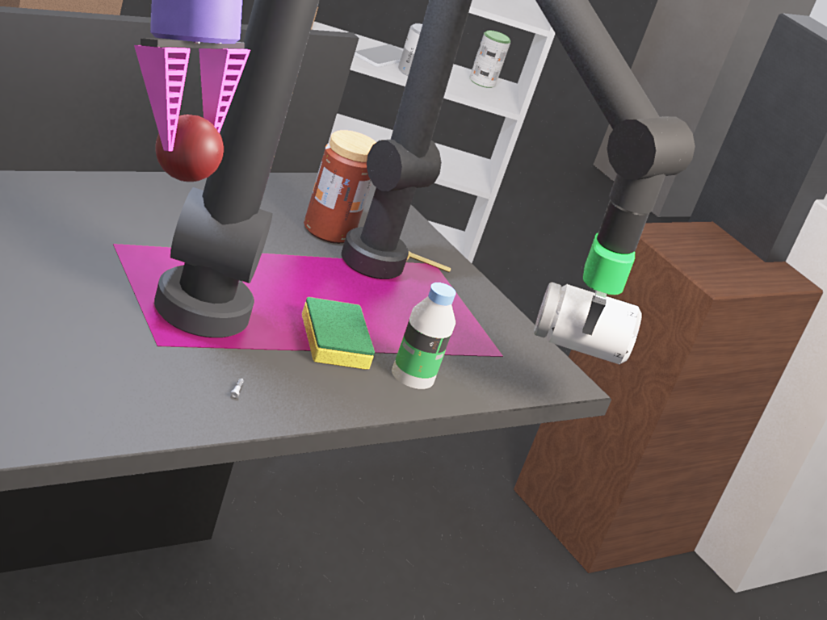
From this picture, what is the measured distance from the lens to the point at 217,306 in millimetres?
1716

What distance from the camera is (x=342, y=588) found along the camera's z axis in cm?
279.7

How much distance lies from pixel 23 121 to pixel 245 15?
11.165 feet

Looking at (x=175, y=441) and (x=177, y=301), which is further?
(x=177, y=301)

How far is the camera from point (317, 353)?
5.692 feet

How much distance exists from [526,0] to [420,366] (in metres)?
1.925

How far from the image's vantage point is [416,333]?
5.681 feet

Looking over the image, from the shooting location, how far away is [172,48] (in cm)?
117.0

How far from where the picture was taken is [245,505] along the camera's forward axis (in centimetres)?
292.6

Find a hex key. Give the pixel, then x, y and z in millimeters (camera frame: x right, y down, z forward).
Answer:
(429, 262), at (22, -66, 2050)

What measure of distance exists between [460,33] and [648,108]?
0.312 meters

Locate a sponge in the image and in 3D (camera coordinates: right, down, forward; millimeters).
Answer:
(337, 333), at (-91, 29, 1762)

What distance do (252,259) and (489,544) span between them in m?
1.528

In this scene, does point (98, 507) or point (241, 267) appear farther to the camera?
point (98, 507)

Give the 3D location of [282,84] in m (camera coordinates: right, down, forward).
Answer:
(-0.144, -0.248, 1.610)

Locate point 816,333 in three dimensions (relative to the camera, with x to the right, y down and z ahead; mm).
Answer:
(813, 48, 2955)

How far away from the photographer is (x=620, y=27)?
6.773m

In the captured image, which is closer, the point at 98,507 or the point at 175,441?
the point at 175,441

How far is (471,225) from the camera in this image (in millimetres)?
3709
